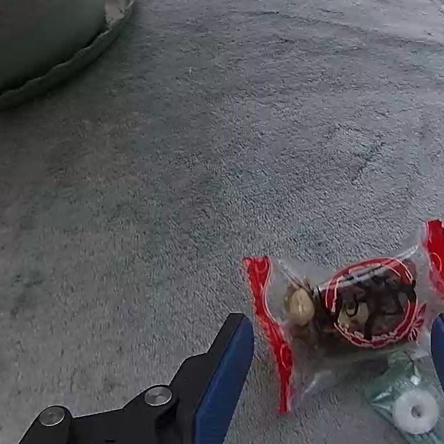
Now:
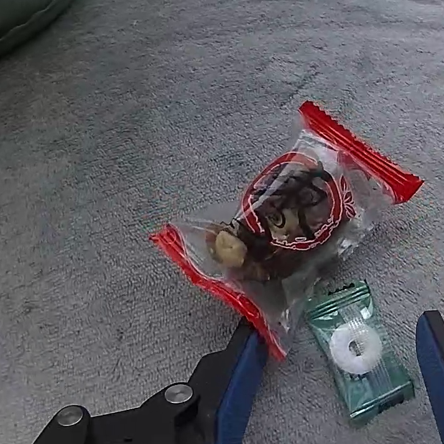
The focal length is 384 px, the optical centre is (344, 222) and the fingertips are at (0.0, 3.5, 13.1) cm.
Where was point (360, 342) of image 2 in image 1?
[420, 406]
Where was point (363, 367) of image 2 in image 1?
[424, 427]
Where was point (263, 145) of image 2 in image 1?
[339, 225]
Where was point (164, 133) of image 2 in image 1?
[239, 207]
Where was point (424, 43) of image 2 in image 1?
out of view
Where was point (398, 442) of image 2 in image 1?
out of view
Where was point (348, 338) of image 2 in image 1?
[410, 403]
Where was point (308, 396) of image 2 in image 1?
out of view
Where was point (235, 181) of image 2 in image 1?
[316, 262]
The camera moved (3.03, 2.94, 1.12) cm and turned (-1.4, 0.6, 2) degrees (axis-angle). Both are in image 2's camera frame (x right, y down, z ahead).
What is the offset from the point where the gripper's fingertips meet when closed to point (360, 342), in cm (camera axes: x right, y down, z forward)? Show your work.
Same point in image 1: (420, 406)
Lens distortion: too large to triangulate
Estimated depth ≈ 12.3 cm
Right of the camera ≈ 0.5 cm
Down from the camera ≈ 4.0 cm
From the fingertips = (right, down, depth) - fingertips = (0.5, 4.0, 12.3) - (0.0, 3.5, 13.1) = (0.5, 0.5, -0.8) cm
Is that point where the fingertips would close? yes
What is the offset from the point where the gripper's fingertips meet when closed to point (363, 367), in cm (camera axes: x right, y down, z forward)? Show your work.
Same point in image 1: (424, 427)
Lens distortion: too large to triangulate
Estimated depth ≈ 11.9 cm
Right of the camera ≈ 0.6 cm
Down from the camera ≈ 4.8 cm
From the fingertips = (right, down, depth) - fingertips = (0.6, 4.8, 11.9) - (0.0, 3.5, 13.1) = (0.6, 1.3, -1.2) cm
Is that point where the fingertips would close? yes
